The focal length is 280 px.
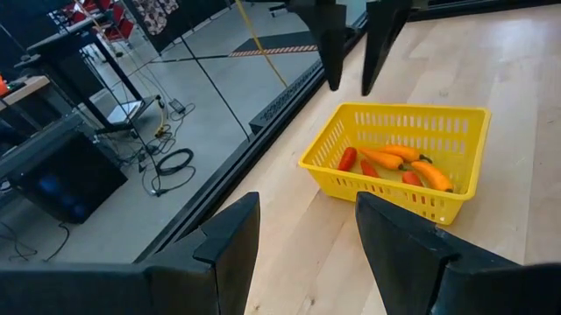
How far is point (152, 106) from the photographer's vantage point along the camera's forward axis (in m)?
3.104

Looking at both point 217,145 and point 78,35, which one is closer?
point 217,145

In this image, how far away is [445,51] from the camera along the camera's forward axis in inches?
18.04

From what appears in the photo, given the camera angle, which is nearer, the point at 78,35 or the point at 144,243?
the point at 144,243

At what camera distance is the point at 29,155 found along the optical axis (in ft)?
6.016

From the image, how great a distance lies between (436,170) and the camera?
0.278 meters

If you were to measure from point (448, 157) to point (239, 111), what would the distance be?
217.4 centimetres

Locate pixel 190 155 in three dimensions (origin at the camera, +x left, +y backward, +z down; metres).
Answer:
(0.686, -2.114, -0.037)

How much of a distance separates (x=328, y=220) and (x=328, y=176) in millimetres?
51

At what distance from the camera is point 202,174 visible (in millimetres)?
1890

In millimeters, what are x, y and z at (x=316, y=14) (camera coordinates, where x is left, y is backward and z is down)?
(-25, -215, -111)

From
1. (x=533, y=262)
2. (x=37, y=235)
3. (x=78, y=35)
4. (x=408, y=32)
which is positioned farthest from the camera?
(x=78, y=35)

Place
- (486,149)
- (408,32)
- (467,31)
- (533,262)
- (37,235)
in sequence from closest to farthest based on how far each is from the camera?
1. (533,262)
2. (486,149)
3. (467,31)
4. (408,32)
5. (37,235)

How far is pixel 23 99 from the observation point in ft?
6.583

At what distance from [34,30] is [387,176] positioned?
10.216ft

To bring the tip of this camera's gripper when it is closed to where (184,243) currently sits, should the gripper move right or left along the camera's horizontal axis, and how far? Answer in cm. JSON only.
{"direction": "left", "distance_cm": 3.3}

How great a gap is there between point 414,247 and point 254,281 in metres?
0.229

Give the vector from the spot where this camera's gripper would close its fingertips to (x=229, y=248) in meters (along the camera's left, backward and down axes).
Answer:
(0.022, 0.044, 0.001)

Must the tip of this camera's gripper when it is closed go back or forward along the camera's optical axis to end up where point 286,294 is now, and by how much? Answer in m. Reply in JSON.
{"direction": "forward", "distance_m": 0.140}

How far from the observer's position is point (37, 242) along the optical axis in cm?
194.6

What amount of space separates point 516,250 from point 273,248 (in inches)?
8.04

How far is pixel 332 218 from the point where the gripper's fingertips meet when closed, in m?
0.192

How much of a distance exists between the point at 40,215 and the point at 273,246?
2.712 metres

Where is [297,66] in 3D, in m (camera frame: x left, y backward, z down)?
(-0.137, -2.620, -0.870)

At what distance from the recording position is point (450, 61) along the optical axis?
16.97 inches

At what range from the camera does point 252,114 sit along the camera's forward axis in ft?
7.449

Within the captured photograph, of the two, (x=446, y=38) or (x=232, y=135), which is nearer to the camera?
(x=446, y=38)
